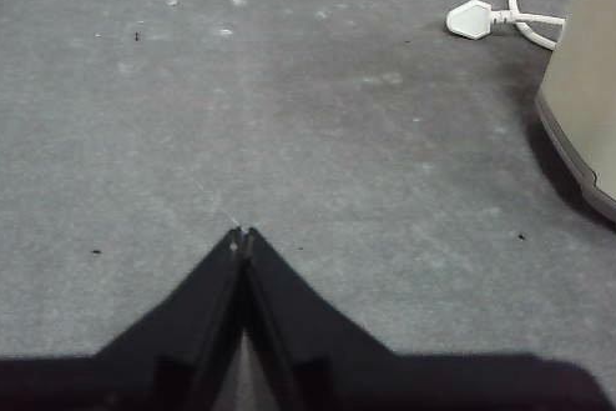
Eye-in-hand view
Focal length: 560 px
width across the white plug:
4.2 centimetres
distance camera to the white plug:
50.4 centimetres
